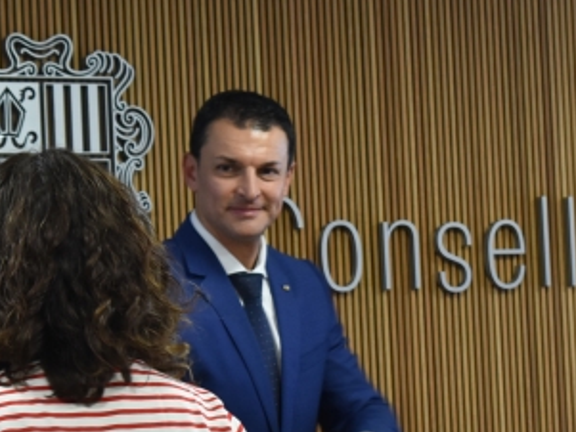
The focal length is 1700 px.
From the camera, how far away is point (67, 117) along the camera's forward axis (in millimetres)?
4792

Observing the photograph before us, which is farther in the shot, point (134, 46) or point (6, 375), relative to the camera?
point (134, 46)

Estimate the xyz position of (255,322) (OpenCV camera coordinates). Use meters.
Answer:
(-0.07, 0.22, 3.51)

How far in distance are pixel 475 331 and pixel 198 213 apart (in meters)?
1.73

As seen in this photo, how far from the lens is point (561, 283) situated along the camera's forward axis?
206 inches

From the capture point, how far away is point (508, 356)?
16.9ft

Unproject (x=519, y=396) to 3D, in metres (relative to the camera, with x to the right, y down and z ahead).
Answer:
(0.70, 0.55, 5.15)

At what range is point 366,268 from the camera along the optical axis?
16.5ft

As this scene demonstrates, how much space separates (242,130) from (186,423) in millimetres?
1735

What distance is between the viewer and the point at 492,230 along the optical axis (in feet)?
16.9

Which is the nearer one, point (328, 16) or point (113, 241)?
point (113, 241)

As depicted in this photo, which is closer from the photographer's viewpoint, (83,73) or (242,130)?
(242,130)

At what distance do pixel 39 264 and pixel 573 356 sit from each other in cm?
355

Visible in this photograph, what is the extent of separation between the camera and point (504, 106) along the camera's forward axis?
523cm

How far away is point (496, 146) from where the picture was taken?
205 inches

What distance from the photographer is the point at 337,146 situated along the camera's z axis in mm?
5041

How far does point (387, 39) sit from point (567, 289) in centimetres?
95

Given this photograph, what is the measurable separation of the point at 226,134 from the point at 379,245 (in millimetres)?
1571

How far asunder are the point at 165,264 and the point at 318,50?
10.3 ft

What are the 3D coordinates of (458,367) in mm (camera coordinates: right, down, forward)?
(511, 456, 5089)

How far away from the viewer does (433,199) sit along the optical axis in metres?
5.12

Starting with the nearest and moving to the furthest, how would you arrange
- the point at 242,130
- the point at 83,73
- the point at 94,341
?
the point at 94,341
the point at 242,130
the point at 83,73

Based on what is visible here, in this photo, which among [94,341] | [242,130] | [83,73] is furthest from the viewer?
[83,73]
